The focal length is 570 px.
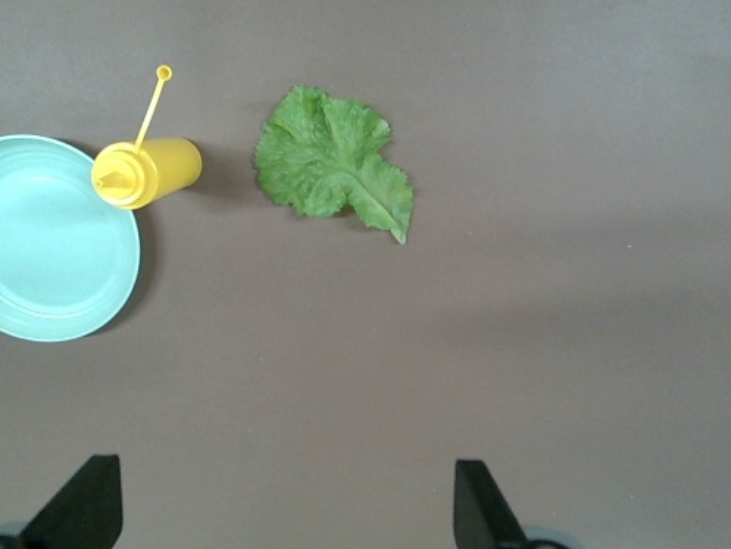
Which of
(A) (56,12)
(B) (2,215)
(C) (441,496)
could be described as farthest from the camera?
(C) (441,496)

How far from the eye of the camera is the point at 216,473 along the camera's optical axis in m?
0.611

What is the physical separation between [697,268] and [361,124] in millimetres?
360

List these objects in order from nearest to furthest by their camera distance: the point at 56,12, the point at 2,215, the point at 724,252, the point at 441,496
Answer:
1. the point at 56,12
2. the point at 2,215
3. the point at 724,252
4. the point at 441,496

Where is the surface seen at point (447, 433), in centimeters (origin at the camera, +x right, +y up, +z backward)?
(8.6, -16.7, -60.9)

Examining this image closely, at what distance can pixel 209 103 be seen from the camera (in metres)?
0.515

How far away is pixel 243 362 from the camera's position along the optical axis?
58.0 centimetres

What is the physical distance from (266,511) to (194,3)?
522 millimetres

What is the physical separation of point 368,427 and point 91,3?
0.488 metres

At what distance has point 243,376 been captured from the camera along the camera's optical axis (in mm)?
584

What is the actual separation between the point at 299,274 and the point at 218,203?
104 millimetres

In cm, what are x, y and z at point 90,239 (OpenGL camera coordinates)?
(-26.6, 3.4, -53.4)

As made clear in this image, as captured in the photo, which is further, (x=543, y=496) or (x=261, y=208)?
(x=543, y=496)

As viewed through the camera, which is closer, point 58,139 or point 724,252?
point 58,139

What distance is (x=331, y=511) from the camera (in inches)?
24.74

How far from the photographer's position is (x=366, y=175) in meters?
0.527

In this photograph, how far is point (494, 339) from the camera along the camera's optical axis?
58.4 cm

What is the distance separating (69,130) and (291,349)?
0.985ft

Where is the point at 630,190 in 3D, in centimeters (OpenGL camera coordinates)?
(25.1, 8.0, -55.3)

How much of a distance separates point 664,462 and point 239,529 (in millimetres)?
467

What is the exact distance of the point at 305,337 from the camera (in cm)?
57.6

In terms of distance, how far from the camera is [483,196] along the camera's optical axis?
1.799ft

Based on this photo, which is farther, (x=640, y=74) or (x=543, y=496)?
(x=543, y=496)
